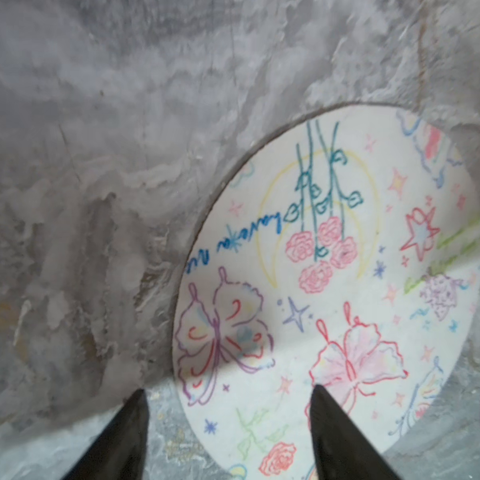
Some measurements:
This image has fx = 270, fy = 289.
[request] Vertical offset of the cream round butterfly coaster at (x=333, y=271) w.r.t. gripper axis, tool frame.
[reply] Up: 1.0 in
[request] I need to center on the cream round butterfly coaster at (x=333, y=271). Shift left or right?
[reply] Right
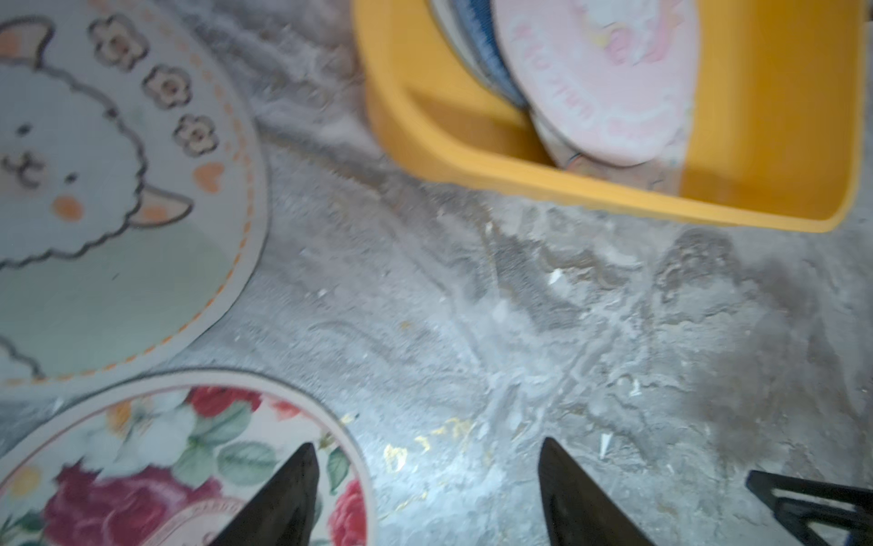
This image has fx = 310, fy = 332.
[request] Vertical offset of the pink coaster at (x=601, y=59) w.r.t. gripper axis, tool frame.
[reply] Up: 4.6 in
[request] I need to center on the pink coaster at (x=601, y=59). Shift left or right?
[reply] Right
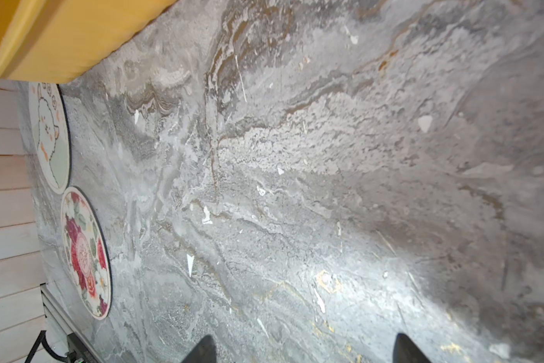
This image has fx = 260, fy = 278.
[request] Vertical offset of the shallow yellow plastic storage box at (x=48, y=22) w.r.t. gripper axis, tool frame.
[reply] Up: 4.3 in
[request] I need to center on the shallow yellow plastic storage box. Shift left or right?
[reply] Left
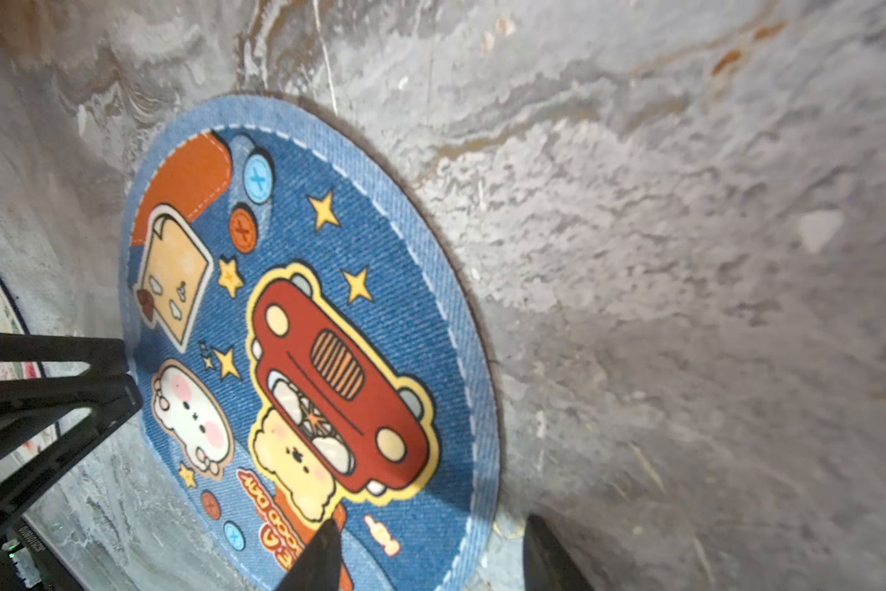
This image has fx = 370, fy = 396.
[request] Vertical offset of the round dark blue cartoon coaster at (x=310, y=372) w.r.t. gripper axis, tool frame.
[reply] Up: 0.9 in
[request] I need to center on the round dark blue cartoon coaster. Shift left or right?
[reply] Left
